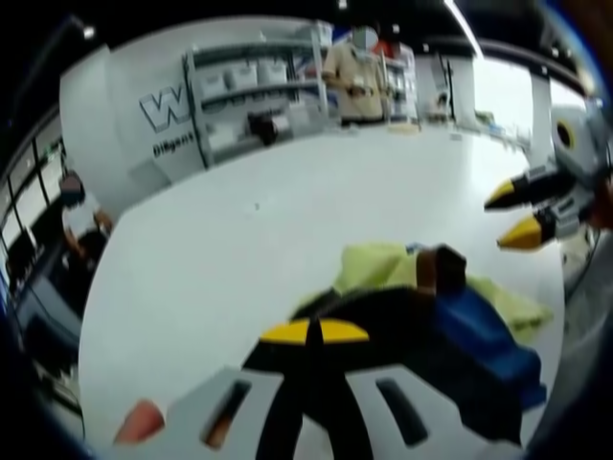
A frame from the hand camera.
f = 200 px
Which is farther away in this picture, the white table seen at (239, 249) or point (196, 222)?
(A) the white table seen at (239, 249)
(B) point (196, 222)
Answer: (B)
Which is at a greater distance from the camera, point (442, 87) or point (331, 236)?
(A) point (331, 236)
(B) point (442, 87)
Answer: (B)
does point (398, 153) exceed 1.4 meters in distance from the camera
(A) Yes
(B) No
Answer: (B)
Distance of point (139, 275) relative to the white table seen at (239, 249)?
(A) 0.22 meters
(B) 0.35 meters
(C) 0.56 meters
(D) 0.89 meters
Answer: (A)
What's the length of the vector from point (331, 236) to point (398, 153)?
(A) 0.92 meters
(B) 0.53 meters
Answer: (B)
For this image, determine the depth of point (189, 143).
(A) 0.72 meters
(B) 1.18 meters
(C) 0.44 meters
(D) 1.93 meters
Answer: (D)
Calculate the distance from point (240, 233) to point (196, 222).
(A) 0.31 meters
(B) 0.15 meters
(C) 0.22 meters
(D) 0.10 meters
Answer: (B)
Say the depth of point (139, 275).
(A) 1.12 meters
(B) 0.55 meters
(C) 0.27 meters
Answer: (C)
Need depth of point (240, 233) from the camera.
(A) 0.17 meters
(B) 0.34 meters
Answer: (B)
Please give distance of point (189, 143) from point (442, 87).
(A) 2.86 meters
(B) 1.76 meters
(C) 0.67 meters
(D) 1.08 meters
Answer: (A)
